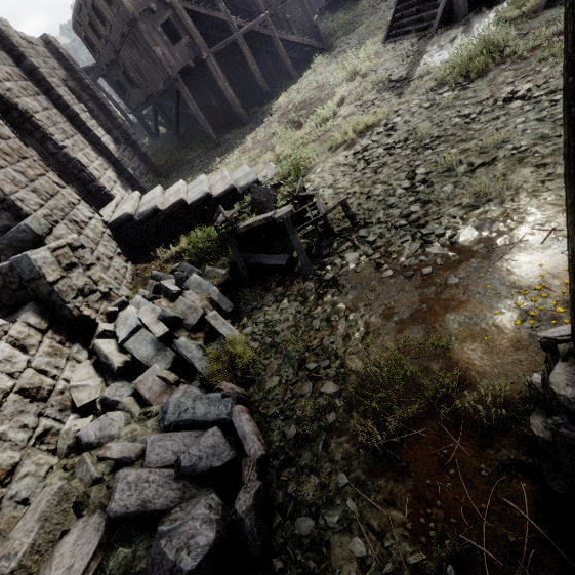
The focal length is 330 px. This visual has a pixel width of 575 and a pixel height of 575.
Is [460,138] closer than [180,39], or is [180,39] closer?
[460,138]

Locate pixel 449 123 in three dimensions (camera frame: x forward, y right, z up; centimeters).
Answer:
(667, 335, 340)

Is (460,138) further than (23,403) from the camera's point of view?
Yes

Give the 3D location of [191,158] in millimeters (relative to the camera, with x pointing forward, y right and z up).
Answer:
(18914, -5602, 7551)

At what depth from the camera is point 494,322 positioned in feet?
11.2

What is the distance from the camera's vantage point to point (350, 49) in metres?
18.0

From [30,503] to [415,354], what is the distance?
4743 millimetres

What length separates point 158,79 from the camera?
59.4 ft

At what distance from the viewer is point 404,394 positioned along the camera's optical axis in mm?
3396

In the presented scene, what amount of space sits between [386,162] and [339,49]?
58.9ft

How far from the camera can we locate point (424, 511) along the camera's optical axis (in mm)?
2673

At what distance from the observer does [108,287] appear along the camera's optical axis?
6821mm

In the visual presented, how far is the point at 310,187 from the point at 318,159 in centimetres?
152

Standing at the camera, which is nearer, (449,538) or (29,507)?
(449,538)

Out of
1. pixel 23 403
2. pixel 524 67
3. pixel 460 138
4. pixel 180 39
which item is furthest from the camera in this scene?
pixel 180 39

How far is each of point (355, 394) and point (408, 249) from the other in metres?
2.29

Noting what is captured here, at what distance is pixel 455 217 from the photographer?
4703mm

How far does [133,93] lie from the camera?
71.4ft

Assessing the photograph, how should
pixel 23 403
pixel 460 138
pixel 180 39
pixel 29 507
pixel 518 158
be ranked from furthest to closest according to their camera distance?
pixel 180 39, pixel 460 138, pixel 518 158, pixel 23 403, pixel 29 507

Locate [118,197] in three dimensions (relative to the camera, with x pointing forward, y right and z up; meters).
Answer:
(11.31, -5.86, 3.15)

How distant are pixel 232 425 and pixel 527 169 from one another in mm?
5391

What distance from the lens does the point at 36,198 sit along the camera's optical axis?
7.25 m

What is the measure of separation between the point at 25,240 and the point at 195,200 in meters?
4.40
